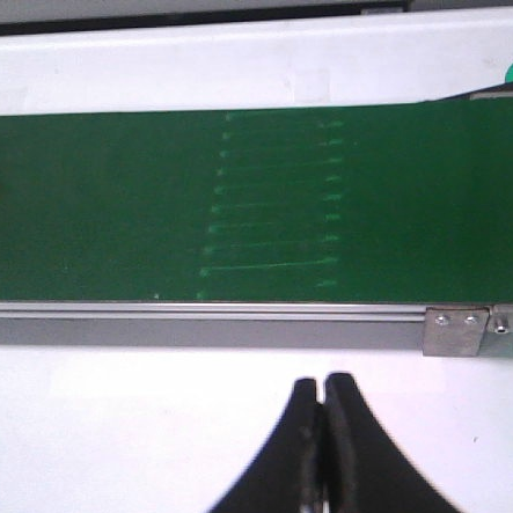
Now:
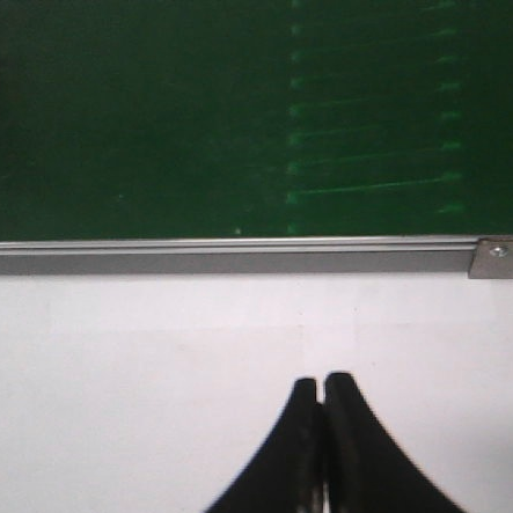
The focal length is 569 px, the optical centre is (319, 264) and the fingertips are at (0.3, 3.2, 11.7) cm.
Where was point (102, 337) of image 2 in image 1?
[95, 401]
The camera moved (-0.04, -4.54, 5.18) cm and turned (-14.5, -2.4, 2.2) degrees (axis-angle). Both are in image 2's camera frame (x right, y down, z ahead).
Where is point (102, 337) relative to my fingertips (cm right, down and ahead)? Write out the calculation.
In image 1: (95, 401)
Lens distortion: small
Corrected for the turn = (95, 401) rotated by (14.5, 2.4, -2.2) degrees = (131, 261)
Parallax in y = 261 - 337 = -76 px
Pixels from centre = 261 - 264 = -3 px
Depth = (focal length · move down - pixels from centre · move ahead) / parallax = (569 · (-4.54) - (-3) · 5.18) / (-76) = (-2583.26 - (-15.54)) / (-76) = -2567.72 / (-76) = 33.8 cm
Right of the camera = (x - centre x) · depth / focal length = (102 - 319) · 33.8 / 569 = -12.9 cm
Down from the camera = (y - centre y) · depth / focal length = (337 - 264) · 33.8 / 569 = 4.3 cm
From the fingertips = (right, down, depth) - fingertips = (-12.9, 4.3, 33.8) - (0.3, 3.2, 11.7) = (-13.2, 1.1, 22.1) cm
Would closing now pinch that exact spot? no
